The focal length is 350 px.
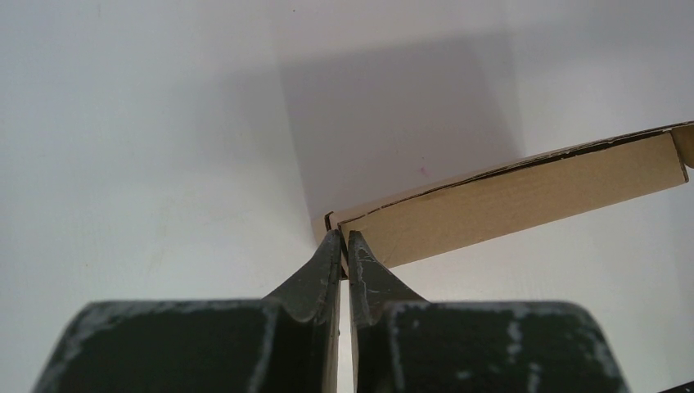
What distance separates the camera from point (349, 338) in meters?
0.296

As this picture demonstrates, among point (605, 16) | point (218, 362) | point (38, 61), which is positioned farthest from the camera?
point (605, 16)

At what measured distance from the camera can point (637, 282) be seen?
0.342 metres

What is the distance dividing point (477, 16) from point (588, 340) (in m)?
0.349

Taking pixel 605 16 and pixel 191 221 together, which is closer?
pixel 191 221

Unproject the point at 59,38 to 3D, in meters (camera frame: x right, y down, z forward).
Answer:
(-0.217, -0.119, 0.262)

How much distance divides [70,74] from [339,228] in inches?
10.04

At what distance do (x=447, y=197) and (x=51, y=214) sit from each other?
0.936ft

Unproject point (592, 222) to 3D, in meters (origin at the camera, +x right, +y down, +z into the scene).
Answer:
(0.234, 0.024, 0.334)

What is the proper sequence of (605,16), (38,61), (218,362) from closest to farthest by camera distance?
(218,362) → (38,61) → (605,16)

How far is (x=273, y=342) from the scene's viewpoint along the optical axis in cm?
3.5

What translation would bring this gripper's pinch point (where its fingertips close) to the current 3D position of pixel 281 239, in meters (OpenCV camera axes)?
(-0.054, 0.016, 0.138)

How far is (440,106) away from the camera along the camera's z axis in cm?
31.0

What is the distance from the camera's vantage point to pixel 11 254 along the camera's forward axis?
25.6 cm

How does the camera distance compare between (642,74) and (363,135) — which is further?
(642,74)

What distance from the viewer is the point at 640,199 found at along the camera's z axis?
34.3 centimetres

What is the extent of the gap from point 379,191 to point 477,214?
13.8 cm

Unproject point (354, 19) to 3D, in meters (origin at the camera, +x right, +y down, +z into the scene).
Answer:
(0.005, -0.152, 0.298)

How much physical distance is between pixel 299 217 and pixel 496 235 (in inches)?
6.46

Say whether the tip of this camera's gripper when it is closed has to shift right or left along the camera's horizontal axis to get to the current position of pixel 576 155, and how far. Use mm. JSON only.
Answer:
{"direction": "right", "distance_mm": 118}

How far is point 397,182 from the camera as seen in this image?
11.93 inches

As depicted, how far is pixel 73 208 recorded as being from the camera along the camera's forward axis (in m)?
0.262

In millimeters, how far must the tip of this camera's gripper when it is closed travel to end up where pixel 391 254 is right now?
26

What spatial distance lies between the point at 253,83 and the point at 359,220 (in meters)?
0.182

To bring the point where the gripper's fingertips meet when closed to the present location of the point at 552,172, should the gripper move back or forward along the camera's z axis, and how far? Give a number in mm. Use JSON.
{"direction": "forward", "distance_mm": 25}

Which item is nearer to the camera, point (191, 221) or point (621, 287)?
point (191, 221)

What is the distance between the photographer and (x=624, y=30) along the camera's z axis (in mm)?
342
